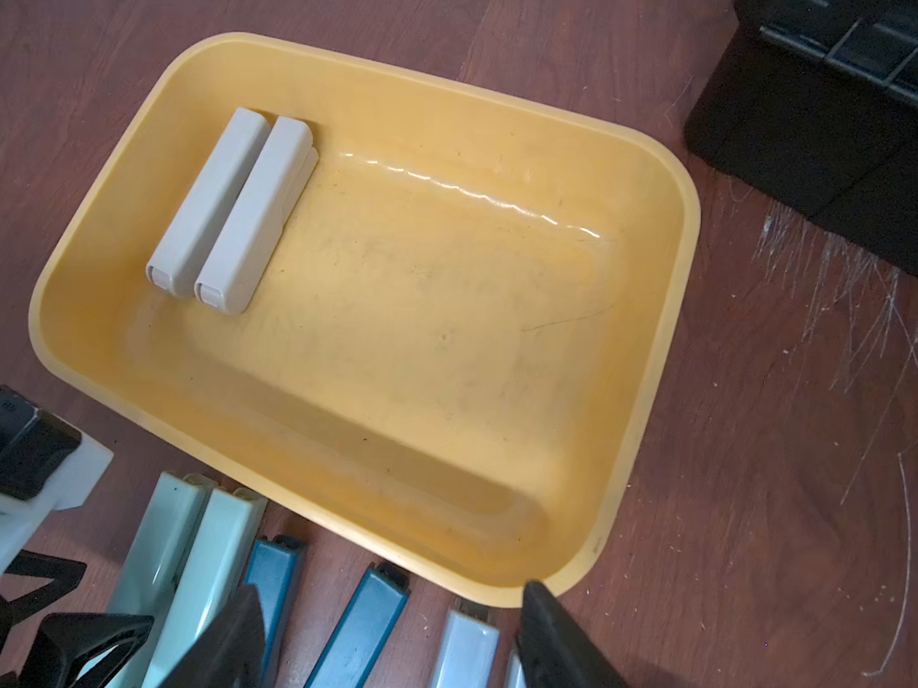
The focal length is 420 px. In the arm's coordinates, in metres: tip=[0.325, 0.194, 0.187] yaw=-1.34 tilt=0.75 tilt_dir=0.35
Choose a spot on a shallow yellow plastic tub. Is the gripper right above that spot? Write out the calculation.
Shallow yellow plastic tub: pixel (425, 386)
Spot straight below the gripper: (425, 554)
Error right in the image ≈ -0.003 m
Error up in the image ≈ 0.092 m
Image right, in the arm's axes = (cos(yaw), sin(yaw)) = (cos(-1.34), sin(-1.34)) = (0.229, -0.973)
Image up, in the arm's axes = (-sin(yaw), cos(yaw)) = (0.973, 0.229)
Move = error right × image right + error up × image up = -0.003 × (0.229, -0.973) + 0.092 × (0.973, 0.229) = (0.089, 0.024) m
Target = tip + move = (0.325, 0.194) + (0.089, 0.024) = (0.414, 0.218) m
Distance to move = √(0.089² + 0.024²) = 0.092 m
Lined up (within 0.02 m)? 0.092 ≥ 0.02, so no
